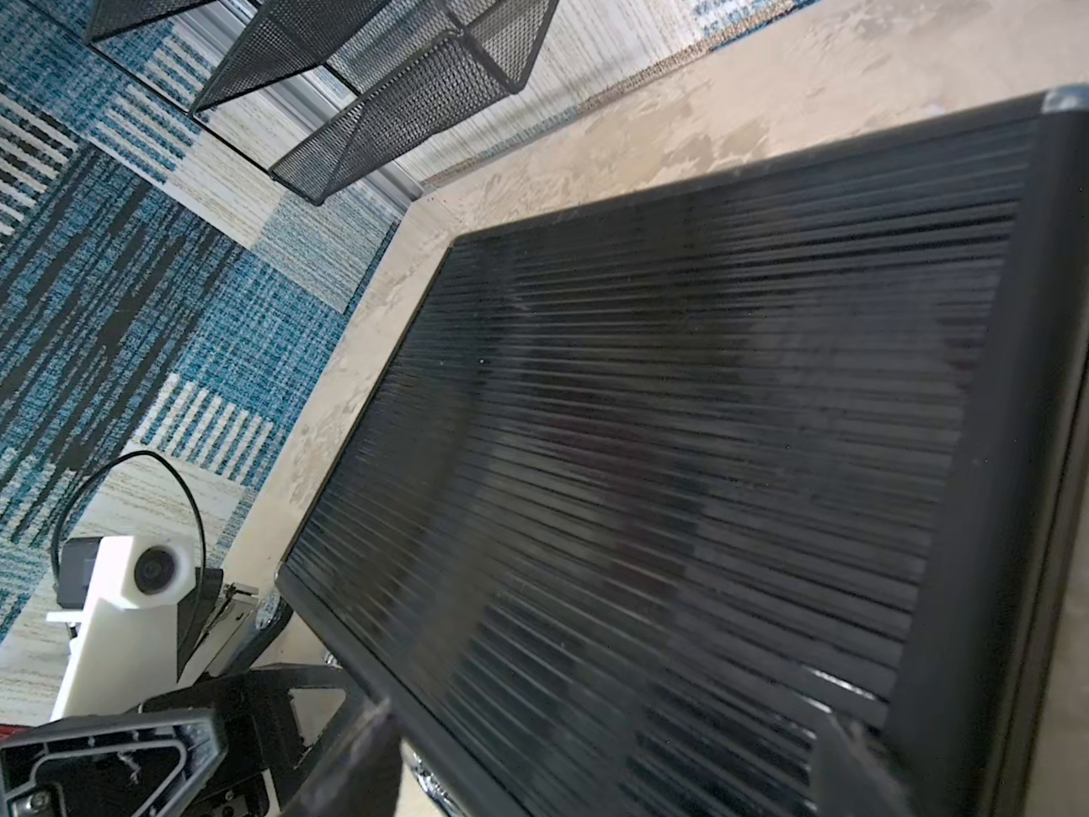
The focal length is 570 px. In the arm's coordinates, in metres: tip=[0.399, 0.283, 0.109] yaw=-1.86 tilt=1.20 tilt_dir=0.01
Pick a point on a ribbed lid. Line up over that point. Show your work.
Ribbed lid: pixel (687, 456)
Where the gripper would land: (722, 782)
Error right in the image ≈ -0.002 m
Error up in the image ≈ 0.078 m
Image right, in the arm's axes = (cos(yaw), sin(yaw)) = (cos(-1.86), sin(-1.86)) = (-0.285, -0.958)
Image up, in the arm's axes = (-sin(yaw), cos(yaw)) = (0.958, -0.285)
Move = error right · image right + error up · image up = -0.002 · (-0.285, -0.958) + 0.078 · (0.958, -0.285) = (0.075, -0.020) m
New position = tip + move = (0.399, 0.283) + (0.075, -0.020) = (0.474, 0.263) m
Length of the move = √(0.075² + (-0.020)²) = 0.078 m
Already lined up (within 0.02 m)? 0.078 ≥ 0.02, so no
